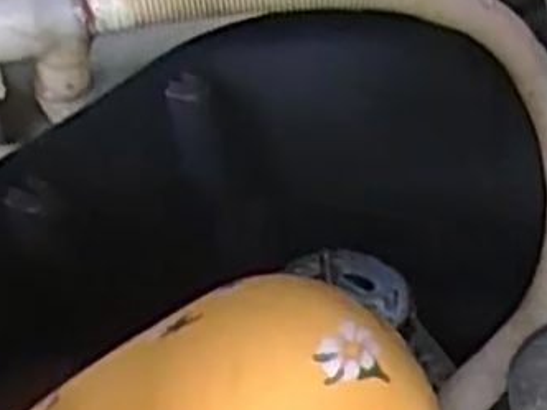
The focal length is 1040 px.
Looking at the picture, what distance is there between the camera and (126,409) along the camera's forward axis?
15.12 inches

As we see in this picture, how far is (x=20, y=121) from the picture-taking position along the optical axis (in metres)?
0.980

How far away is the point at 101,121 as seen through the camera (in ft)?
2.562

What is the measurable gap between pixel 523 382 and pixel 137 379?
0.346 meters

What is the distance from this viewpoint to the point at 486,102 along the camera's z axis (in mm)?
706

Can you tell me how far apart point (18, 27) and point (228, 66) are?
157 millimetres

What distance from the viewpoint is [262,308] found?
401mm

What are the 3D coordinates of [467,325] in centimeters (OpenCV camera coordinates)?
(15.5, 9.7, 83.0)

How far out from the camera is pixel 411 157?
0.755 meters

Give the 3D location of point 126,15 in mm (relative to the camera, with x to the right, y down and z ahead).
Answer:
(-90, -117, 650)

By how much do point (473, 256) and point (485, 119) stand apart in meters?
0.127

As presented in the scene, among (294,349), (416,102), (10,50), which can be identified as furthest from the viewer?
(416,102)

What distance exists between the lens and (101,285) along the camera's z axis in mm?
697

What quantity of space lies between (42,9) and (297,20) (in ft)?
0.549

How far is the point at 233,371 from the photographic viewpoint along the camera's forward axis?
37.8cm

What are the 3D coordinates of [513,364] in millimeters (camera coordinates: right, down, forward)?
(160, 107, 691)

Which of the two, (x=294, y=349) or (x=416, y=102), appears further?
(x=416, y=102)

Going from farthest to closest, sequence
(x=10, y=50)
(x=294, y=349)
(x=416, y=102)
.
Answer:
(x=416, y=102)
(x=10, y=50)
(x=294, y=349)

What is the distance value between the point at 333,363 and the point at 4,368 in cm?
38.4

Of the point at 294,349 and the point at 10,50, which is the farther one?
the point at 10,50

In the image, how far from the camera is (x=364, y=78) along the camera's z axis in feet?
2.374

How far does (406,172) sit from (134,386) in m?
0.410
